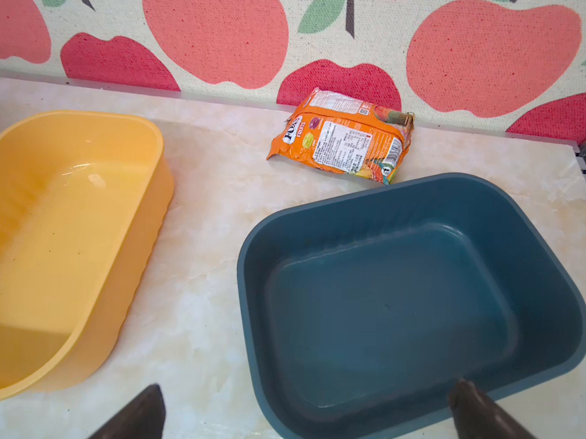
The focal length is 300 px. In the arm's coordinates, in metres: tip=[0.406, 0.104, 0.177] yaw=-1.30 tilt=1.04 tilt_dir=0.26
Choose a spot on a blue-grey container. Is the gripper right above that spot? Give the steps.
Blue-grey container: pixel (406, 287)
Going straight down, the gripper lands at: (302, 421)
Offset right in the image ≈ 0.099 m
Offset up in the image ≈ 0.103 m
Image right, in the arm's axes = (cos(yaw), sin(yaw)) = (cos(-1.30), sin(-1.30)) = (0.267, -0.964)
Image up, in the arm's axes = (-sin(yaw), cos(yaw)) = (0.964, 0.267)
Move = offset right · image right + offset up · image up = 0.099 · (0.267, -0.964) + 0.103 · (0.964, 0.267) = (0.126, -0.068) m
Goal = tip + move = (0.406, 0.104) + (0.126, -0.068) = (0.532, 0.036) m
Length of the move = √(0.126² + (-0.068)²) = 0.143 m
Lined up (within 0.02 m)? 0.143 ≥ 0.02, so no
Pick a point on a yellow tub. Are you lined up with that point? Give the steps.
Yellow tub: pixel (7, 285)
Going straight down, the gripper lands at: (302, 421)
Offset right in the image ≈ -0.276 m
Offset up in the image ≈ 0.106 m
Image right, in the arm's axes = (cos(yaw), sin(yaw)) = (cos(-1.30), sin(-1.30)) = (0.267, -0.964)
Image up, in the arm's axes = (-sin(yaw), cos(yaw)) = (0.964, 0.267)
Move = offset right · image right + offset up · image up = -0.276 · (0.267, -0.964) + 0.106 · (0.964, 0.267) = (0.028, 0.294) m
Goal = tip + move = (0.406, 0.104) + (0.028, 0.294) = (0.434, 0.398) m
Length of the move = √(0.028² + 0.294²) = 0.295 m
Lined up (within 0.02 m)? 0.295 ≥ 0.02, so no
